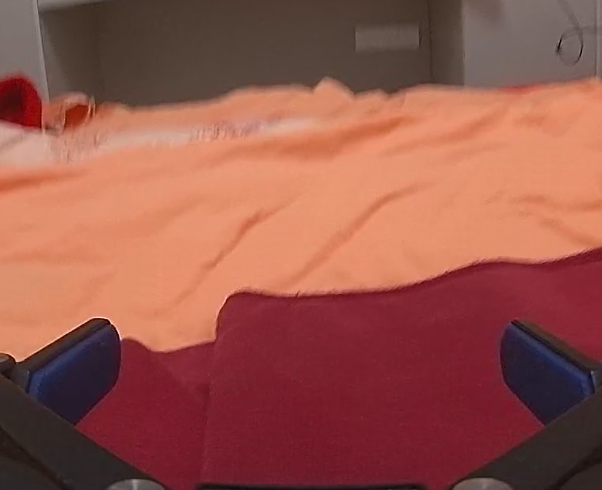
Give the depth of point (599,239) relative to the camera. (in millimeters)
approx. 370 mm
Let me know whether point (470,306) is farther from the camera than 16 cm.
yes
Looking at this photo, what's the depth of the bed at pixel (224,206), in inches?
approx. 18.9 in
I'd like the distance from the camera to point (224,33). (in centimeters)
approx. 219.4 cm
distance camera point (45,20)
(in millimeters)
approx. 1700 mm
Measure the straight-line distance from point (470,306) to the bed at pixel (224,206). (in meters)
approx. 0.249 m
